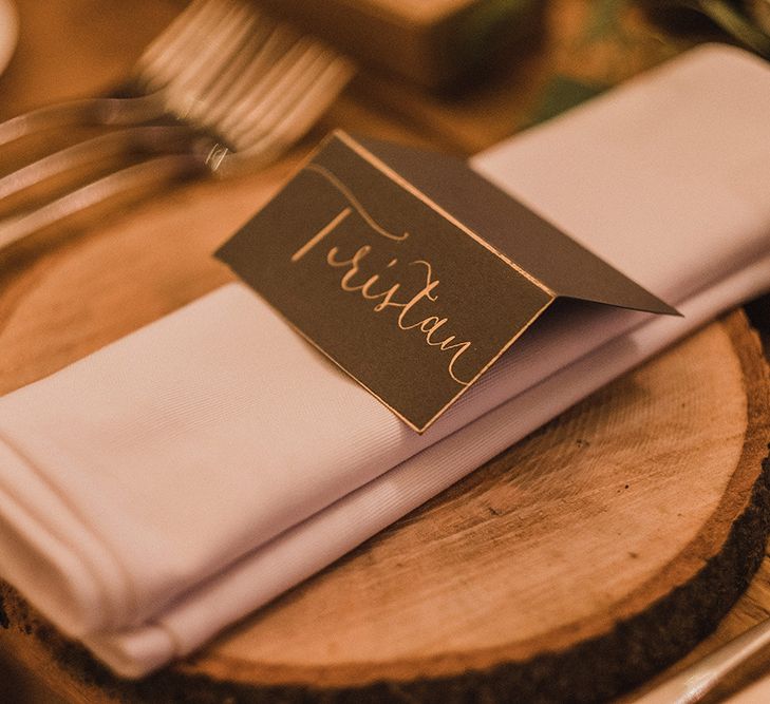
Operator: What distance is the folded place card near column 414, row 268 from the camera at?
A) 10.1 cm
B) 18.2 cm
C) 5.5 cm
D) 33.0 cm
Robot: D
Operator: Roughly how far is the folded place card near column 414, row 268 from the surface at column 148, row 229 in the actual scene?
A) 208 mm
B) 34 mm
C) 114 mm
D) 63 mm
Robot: C
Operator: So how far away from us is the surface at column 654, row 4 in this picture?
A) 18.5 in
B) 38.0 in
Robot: A
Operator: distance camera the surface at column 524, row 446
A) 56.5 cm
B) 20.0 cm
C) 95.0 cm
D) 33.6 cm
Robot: D
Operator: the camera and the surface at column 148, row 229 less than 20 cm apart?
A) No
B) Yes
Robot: A
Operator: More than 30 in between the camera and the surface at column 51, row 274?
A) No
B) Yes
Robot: A
